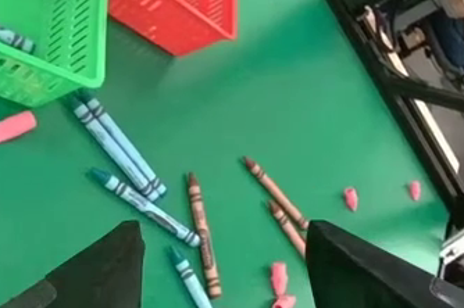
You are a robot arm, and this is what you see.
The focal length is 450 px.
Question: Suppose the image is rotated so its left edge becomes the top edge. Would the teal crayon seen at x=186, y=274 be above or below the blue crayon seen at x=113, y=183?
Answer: below

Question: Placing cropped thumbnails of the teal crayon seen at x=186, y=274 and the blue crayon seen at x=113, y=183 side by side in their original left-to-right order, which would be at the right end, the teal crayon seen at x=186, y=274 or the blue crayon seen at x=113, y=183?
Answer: the teal crayon

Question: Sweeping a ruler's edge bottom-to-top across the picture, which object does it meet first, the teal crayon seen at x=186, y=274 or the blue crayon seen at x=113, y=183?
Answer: the teal crayon

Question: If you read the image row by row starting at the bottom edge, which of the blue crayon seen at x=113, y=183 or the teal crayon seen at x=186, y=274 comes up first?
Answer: the teal crayon

